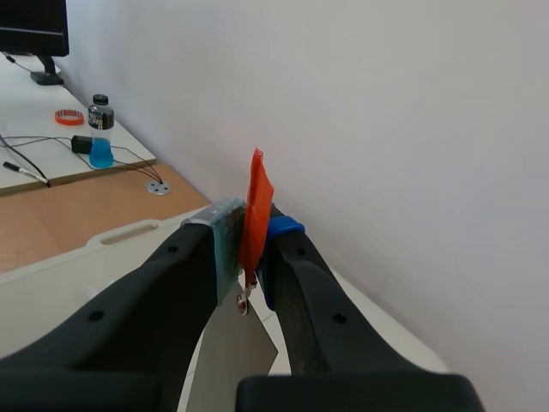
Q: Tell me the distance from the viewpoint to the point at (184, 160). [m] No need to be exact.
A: About 1.13 meters
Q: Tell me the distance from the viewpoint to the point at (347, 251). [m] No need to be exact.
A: About 0.81 meters
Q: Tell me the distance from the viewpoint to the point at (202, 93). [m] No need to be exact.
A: About 0.98 meters
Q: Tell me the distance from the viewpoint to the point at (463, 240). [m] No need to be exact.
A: About 0.62 meters
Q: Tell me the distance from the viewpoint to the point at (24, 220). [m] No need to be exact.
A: About 0.82 meters
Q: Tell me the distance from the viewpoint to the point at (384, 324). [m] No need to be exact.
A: About 0.59 meters
